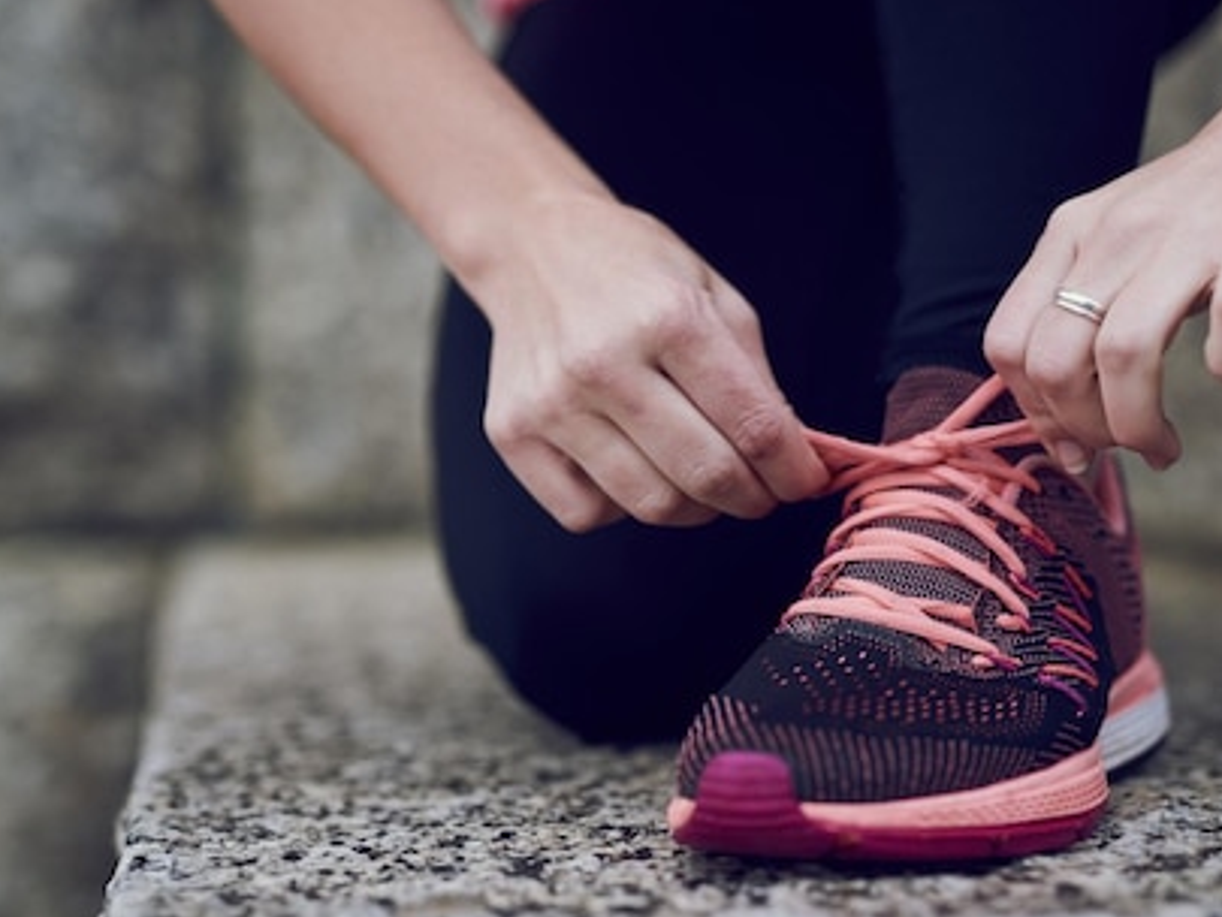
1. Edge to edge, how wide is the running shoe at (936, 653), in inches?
4.5 in.
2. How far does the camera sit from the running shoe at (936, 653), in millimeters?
811 mm.
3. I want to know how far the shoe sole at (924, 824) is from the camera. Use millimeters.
778 mm.
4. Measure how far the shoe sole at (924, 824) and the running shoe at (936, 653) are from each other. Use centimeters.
6.1 cm.
